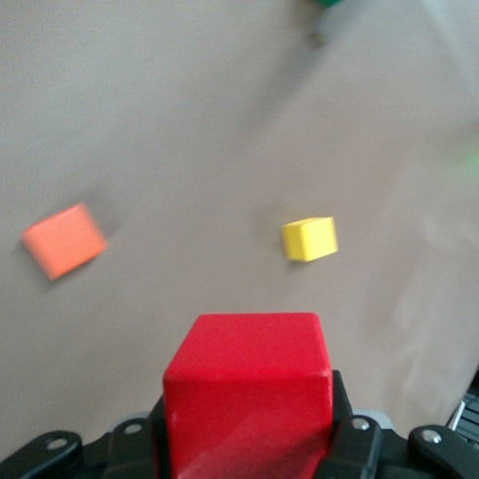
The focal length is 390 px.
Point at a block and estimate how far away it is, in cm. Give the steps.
Location: (249, 376)
Edges: (164, 395), (331, 395)
Apparent size = 331 - 164 = 167 px
True size ≈ 4.8 cm
Depth = focal length * true size / apparent size = 390 * 4.8 / 167 = 11.2 cm
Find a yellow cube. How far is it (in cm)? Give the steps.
Location: (311, 237)
Edges: (283, 243), (336, 235)
Apparent size = sqrt((336 - 283)^2 + (243 - 235)^2) = 54 px
True size ≈ 7.5 cm
Depth = focal length * true size / apparent size = 390 * 7.5 / 54 = 54.2 cm
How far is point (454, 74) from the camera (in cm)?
79.6
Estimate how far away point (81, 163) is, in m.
0.413
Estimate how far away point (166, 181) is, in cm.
46.4
